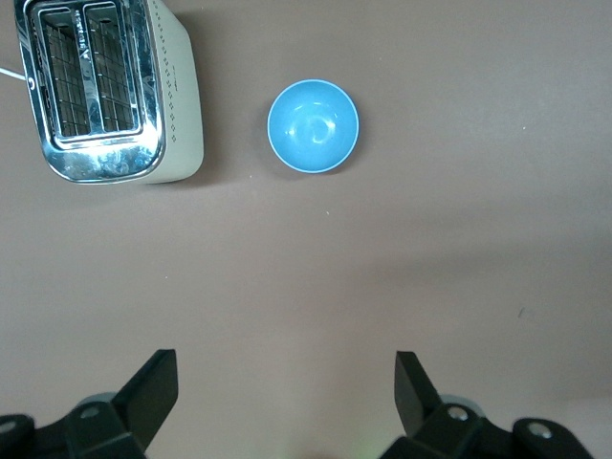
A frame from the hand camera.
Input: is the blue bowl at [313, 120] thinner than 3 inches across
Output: No
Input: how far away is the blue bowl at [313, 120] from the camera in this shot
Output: Approximately 0.579 metres
